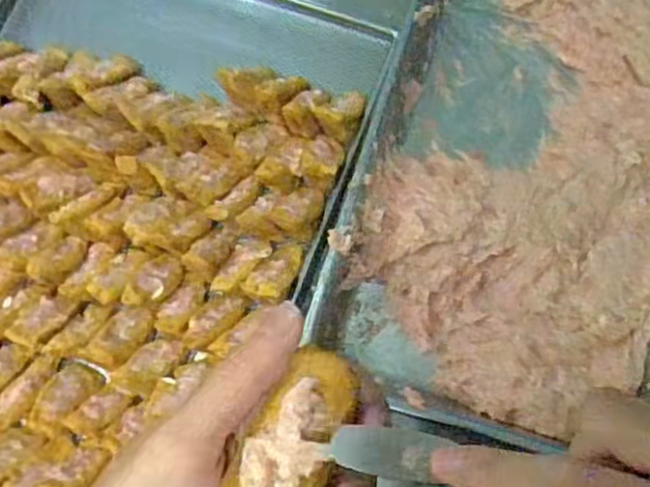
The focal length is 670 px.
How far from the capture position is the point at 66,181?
709mm

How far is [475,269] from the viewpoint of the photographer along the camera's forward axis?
25.14 inches

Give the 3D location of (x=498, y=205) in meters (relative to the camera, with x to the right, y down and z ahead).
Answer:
(0.169, -0.037, 0.641)

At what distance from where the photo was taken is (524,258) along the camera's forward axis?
24.73 inches

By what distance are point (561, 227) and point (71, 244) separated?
0.48 metres

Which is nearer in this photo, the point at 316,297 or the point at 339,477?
the point at 339,477

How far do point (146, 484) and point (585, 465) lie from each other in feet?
0.49

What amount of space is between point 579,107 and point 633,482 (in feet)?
1.87

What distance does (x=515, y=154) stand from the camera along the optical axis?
0.68 m

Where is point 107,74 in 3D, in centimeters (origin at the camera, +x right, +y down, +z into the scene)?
(-21.1, -16.6, 71.9)

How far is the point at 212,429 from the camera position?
242 millimetres

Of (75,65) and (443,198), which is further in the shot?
(75,65)

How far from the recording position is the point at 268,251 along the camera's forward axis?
25.66 inches

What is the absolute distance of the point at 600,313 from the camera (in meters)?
0.59

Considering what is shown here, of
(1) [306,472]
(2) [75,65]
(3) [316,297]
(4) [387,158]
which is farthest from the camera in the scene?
(2) [75,65]

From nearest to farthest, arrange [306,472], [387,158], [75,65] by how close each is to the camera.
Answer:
[306,472] → [387,158] → [75,65]

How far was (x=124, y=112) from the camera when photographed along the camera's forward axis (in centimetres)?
68.7

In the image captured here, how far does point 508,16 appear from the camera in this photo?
737mm

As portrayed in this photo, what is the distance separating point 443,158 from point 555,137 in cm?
12.1

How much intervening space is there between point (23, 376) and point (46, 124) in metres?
0.24

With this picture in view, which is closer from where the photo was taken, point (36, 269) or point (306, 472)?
point (306, 472)

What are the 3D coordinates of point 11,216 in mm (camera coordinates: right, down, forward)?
(-300, -23, 702)

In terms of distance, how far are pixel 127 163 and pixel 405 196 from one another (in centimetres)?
26.5
